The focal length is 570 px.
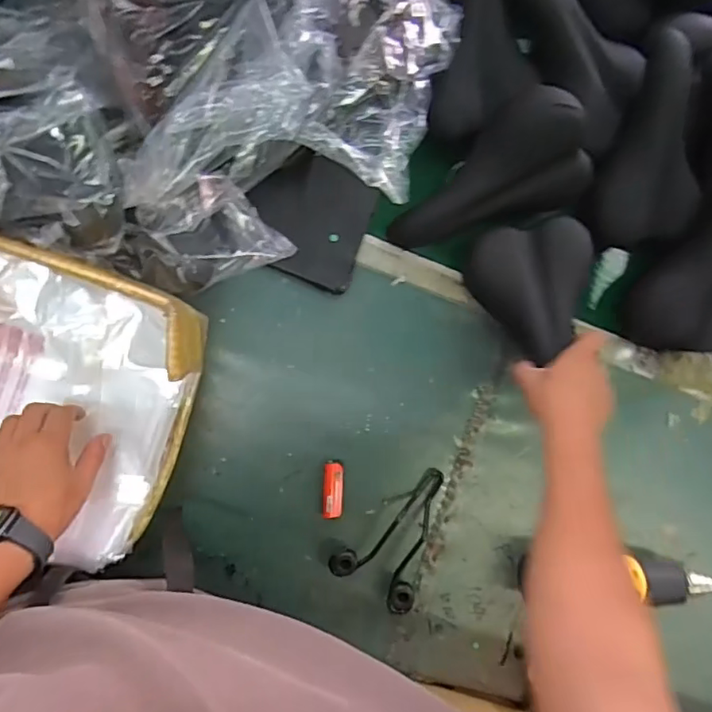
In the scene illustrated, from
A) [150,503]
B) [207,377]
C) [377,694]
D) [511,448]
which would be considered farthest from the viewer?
[511,448]

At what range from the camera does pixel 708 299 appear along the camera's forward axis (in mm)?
750

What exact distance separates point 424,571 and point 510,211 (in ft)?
1.597

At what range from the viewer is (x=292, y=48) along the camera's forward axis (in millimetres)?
545

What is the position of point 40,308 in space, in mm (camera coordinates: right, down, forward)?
(-336, -50, 605)

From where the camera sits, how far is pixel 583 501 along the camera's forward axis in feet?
1.750

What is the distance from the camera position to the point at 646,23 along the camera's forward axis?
2.548ft

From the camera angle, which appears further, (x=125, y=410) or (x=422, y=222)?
(x=422, y=222)

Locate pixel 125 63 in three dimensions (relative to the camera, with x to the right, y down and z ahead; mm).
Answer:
(-204, -259, 502)

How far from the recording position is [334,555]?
2.394ft

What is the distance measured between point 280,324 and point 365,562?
328mm

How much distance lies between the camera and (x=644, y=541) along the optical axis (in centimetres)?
85.0

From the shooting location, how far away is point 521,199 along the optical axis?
0.717 metres

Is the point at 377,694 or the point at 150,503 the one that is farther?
the point at 150,503

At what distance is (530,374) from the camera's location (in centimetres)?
65.9

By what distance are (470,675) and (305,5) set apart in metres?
0.849

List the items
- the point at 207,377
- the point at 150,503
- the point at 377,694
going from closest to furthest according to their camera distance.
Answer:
the point at 377,694 < the point at 150,503 < the point at 207,377

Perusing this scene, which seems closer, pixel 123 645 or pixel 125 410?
pixel 123 645

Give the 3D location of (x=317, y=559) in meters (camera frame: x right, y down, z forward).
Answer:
(-0.050, 0.265, 0.742)

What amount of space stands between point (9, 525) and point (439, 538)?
1.662ft

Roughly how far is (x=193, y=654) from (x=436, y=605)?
0.486m

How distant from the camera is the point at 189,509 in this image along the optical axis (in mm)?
706

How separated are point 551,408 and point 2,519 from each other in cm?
54.4
